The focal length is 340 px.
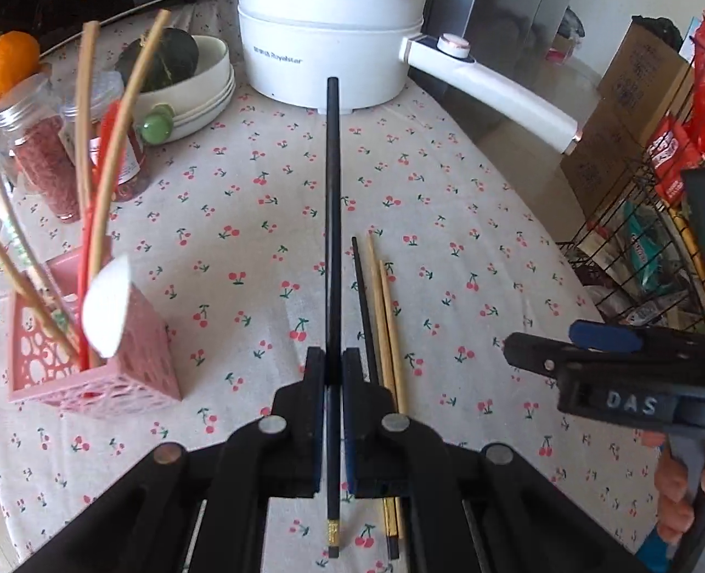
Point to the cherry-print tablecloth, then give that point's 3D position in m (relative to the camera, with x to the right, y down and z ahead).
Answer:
(248, 258), at (-0.083, -0.022, 0.261)

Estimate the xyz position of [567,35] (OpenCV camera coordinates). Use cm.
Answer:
(147.2, -162.4, 142.0)

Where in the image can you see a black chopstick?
(332, 214)

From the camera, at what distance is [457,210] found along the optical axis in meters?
0.32

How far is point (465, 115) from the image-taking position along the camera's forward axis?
66.2 centimetres

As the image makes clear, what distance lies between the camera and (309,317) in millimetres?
246

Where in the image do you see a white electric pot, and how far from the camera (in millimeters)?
[331, 39], 264 millimeters

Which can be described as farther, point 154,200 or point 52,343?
point 154,200

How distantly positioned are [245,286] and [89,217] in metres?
0.14

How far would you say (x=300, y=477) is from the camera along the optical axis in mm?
64

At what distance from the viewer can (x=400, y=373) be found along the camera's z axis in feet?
0.75

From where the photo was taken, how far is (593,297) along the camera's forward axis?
381 millimetres

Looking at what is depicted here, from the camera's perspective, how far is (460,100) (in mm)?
566

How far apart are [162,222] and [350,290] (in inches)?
7.00

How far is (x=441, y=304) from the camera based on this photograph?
266 millimetres

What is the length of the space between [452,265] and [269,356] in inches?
6.68

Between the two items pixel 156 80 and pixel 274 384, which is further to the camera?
pixel 156 80

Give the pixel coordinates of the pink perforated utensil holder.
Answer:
[73,368]

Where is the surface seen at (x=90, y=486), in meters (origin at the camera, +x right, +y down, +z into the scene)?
(-0.184, 0.147, 0.154)

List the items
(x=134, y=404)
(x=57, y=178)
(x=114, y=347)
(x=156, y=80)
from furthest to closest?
(x=156, y=80)
(x=57, y=178)
(x=134, y=404)
(x=114, y=347)

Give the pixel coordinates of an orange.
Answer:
[7,63]

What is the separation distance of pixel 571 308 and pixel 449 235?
14.3 centimetres
